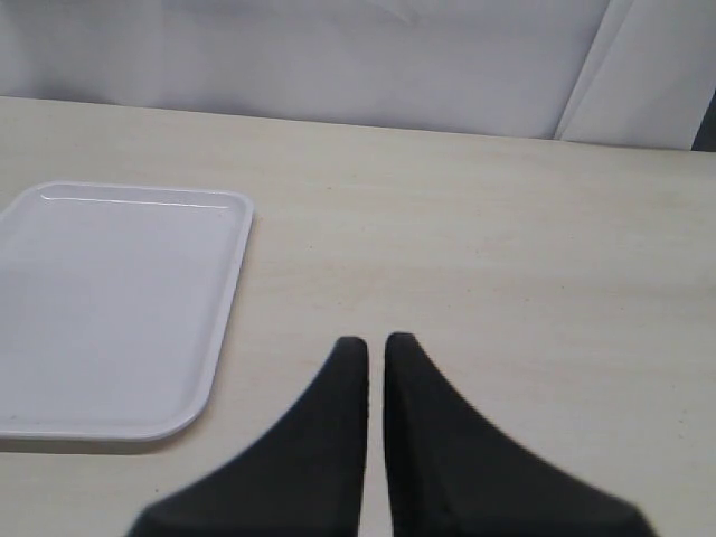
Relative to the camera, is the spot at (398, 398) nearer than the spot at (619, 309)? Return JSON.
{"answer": true}

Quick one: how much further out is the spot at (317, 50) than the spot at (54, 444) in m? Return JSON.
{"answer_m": 0.346}

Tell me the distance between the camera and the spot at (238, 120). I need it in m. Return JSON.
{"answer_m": 0.685}

